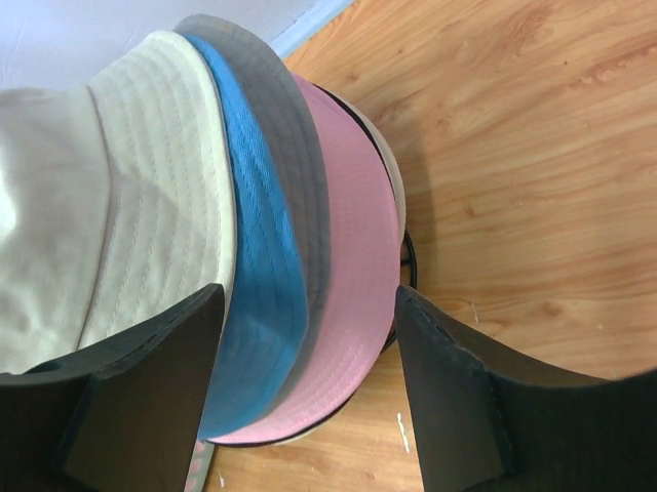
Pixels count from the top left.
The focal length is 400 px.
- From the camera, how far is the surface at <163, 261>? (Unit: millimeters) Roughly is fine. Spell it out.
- one hundred fifty-three millimetres
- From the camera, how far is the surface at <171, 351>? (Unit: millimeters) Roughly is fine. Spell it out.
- ninety-nine millimetres
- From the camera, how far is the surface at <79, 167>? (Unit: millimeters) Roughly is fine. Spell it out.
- one hundred forty-nine millimetres
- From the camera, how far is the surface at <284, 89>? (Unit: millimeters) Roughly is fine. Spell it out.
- one hundred eighty-six millimetres
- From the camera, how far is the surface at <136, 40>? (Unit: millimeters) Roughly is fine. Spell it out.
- four hundred eighty-eight millimetres
